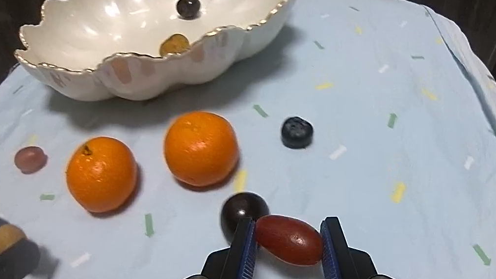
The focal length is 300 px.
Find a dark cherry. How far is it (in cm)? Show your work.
Position in the image: (241, 206)
Edge pixels: (220, 225), (260, 197)
Size in the image = √((260 − 220)² + (225 − 197)²) = 49 px
True size ≈ 2.5 cm
Depth = focal length × true size / size in the image = 300 × 2.5 / 49 = 15.3 cm
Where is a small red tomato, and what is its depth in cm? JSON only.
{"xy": [293, 241], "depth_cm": 10.7}
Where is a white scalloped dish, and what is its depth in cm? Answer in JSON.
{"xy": [93, 46], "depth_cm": 27.0}
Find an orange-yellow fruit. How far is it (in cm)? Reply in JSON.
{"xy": [102, 170], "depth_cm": 14.3}
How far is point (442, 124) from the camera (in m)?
0.21
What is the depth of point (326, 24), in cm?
31.6
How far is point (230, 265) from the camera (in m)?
0.08
